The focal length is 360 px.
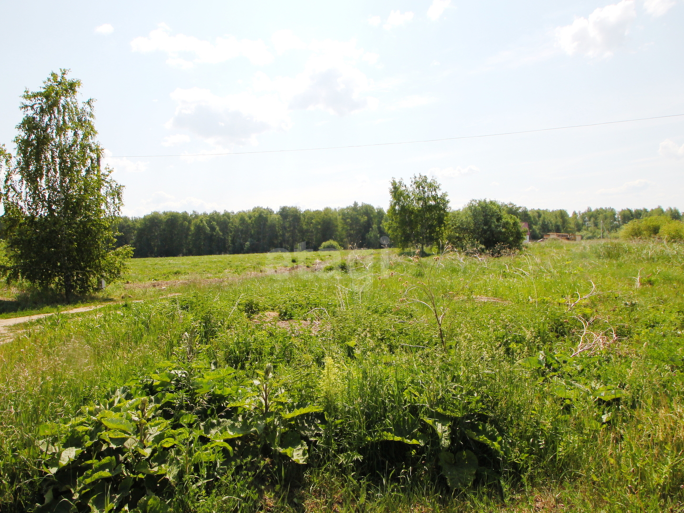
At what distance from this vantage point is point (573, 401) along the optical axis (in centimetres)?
377

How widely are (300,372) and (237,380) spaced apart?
26.1 inches

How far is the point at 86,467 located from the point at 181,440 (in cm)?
66

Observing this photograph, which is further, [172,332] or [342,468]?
[172,332]

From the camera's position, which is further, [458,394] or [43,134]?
[43,134]

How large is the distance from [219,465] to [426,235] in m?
29.4

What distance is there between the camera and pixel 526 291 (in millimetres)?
8773

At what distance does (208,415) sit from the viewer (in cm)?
327

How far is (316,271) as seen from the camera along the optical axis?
55.8ft

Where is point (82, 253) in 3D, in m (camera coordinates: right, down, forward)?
(-9.41, -0.09, 12.72)

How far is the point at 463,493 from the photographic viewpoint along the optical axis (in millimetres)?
2855

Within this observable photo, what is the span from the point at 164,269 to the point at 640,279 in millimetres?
28145

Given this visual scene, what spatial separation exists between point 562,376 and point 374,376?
2468mm

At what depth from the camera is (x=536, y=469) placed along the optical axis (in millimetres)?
3077

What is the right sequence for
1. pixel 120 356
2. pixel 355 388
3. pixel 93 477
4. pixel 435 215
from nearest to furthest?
pixel 93 477, pixel 355 388, pixel 120 356, pixel 435 215

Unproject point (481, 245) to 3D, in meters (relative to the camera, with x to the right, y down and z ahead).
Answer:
(10.21, -0.77, 26.94)

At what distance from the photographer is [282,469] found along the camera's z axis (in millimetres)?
2865

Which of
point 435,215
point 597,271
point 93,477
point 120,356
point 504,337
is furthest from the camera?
point 435,215

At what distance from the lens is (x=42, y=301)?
1193 cm

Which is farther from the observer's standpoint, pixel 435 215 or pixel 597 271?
pixel 435 215

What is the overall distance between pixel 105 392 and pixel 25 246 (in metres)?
12.3

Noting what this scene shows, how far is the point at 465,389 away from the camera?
333cm

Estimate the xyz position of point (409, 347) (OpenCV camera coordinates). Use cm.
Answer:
(94, 128, 509)
